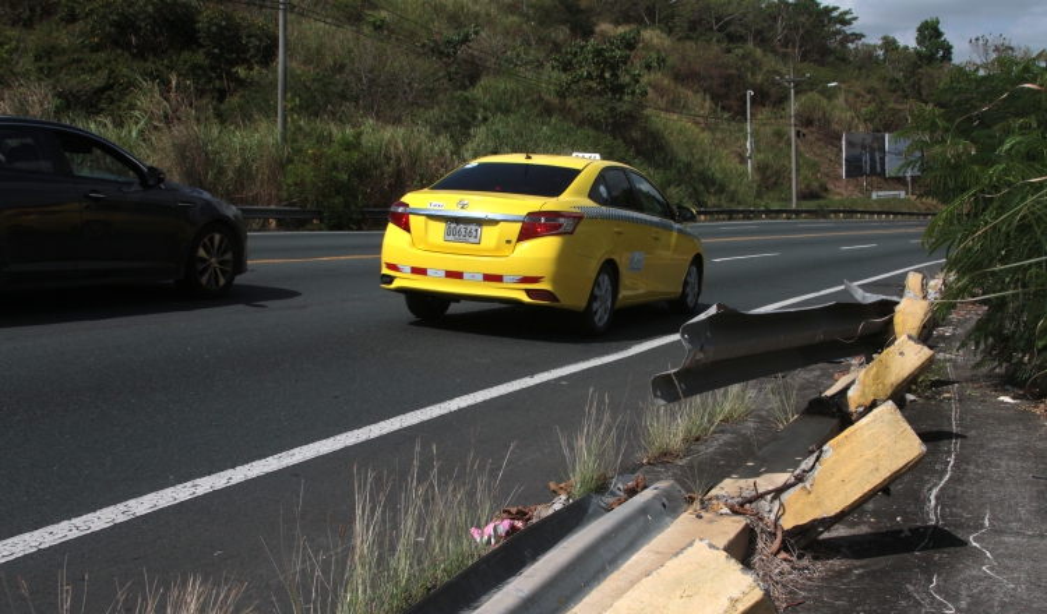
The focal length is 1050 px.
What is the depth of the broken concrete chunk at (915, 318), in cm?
738.3
